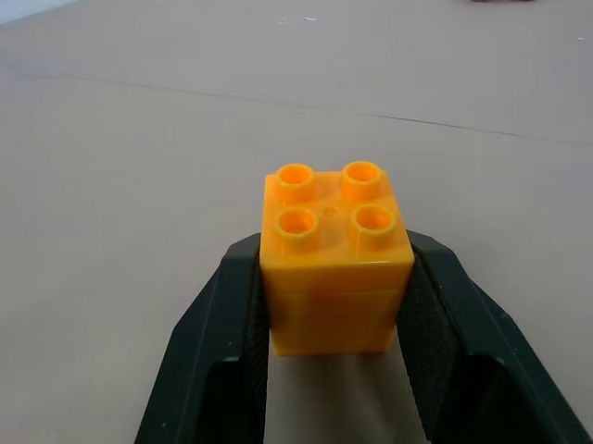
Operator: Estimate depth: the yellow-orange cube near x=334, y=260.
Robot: About 7.3 centimetres from the camera.
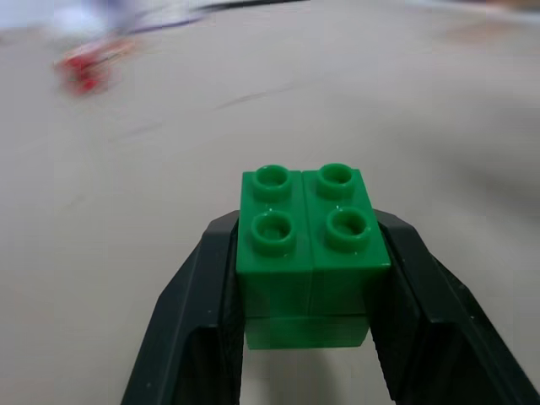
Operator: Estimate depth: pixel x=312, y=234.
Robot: About 7.3 centimetres from the camera.
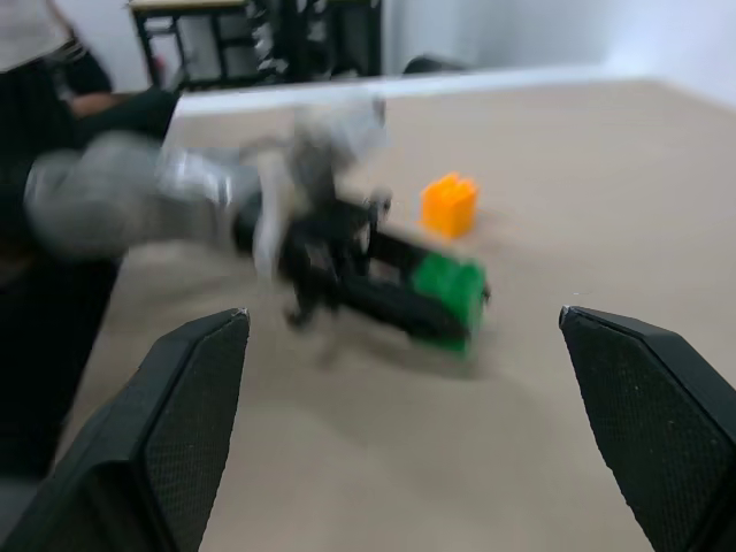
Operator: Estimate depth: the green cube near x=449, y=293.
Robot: About 25.2 centimetres from the camera.
